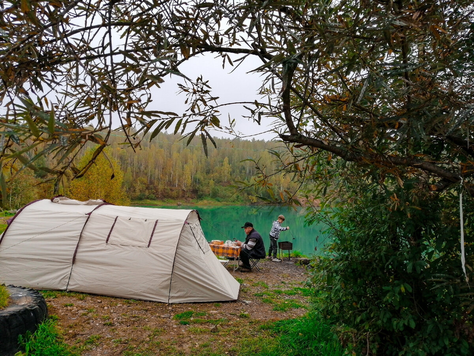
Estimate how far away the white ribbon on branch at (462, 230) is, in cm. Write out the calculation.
Edges: (461, 178), (467, 282)
Real span ≈ 35.0 cm
Span in the image = √((467 − 461)² + (282 − 178)²) = 104 px
Focal length ≈ 330 px
Distance = focal length × real span / span in the image = 330 × 35.0 / 104 = 111.1 cm
